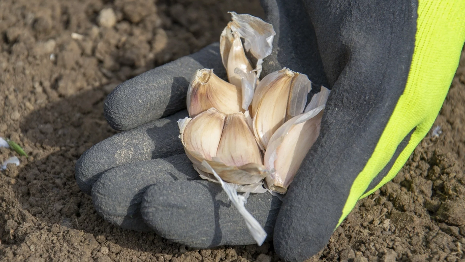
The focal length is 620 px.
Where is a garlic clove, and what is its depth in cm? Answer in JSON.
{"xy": [293, 143], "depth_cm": 19.7}
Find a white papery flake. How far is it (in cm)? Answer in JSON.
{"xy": [241, 207], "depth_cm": 18.3}
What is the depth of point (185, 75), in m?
0.231
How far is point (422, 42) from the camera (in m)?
0.189
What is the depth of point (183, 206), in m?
0.187
